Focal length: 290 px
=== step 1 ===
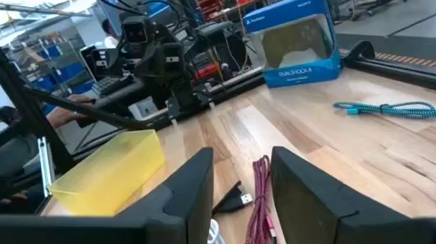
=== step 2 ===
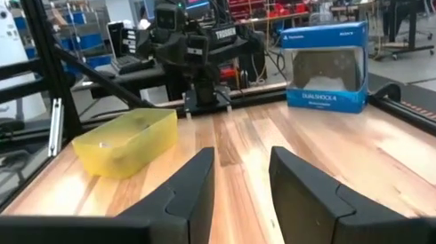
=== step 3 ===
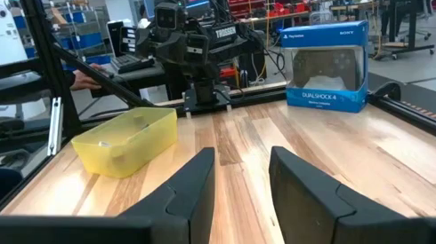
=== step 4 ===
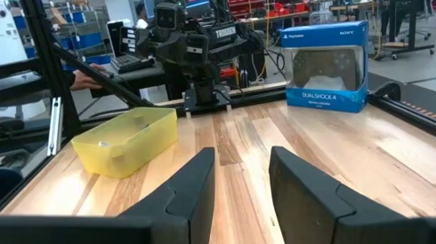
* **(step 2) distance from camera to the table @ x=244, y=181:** 43.5cm
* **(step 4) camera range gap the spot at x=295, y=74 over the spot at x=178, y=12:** 11.4cm
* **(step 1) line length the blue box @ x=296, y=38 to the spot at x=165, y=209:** 61.6cm
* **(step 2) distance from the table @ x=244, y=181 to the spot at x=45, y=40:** 56.8cm
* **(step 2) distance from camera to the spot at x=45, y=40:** 65.3cm
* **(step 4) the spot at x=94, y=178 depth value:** 50.9cm
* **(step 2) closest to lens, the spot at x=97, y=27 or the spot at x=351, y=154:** the spot at x=351, y=154
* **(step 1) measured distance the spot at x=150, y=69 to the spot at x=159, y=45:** 5.0cm
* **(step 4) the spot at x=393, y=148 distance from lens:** 45.2cm
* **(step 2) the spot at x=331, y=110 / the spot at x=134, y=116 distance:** 43.8cm
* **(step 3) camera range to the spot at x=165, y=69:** 113.0cm
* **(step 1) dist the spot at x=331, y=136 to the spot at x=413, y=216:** 17.2cm
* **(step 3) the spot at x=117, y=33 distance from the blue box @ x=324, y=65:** 139.5cm
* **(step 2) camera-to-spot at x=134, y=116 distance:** 64.1cm
